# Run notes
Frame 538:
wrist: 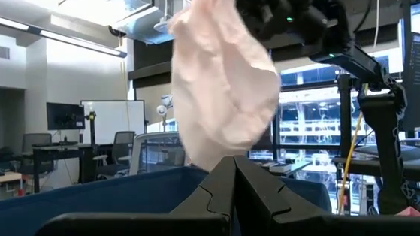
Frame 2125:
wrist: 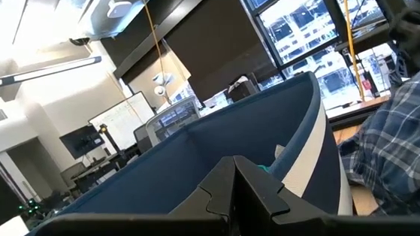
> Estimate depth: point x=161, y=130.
4.0 ft
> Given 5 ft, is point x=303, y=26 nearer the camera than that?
no
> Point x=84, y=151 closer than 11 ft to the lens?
yes
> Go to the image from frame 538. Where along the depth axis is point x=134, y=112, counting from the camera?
9.0 ft
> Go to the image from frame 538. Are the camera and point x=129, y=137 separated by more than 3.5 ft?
yes
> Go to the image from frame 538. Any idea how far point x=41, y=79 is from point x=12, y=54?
1.5 ft
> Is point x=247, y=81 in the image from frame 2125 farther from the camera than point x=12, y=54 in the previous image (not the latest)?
no
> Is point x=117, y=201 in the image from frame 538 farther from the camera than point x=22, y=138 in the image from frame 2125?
no
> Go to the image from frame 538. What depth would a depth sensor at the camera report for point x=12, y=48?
8.3 ft
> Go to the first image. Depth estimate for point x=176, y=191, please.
1.2 ft
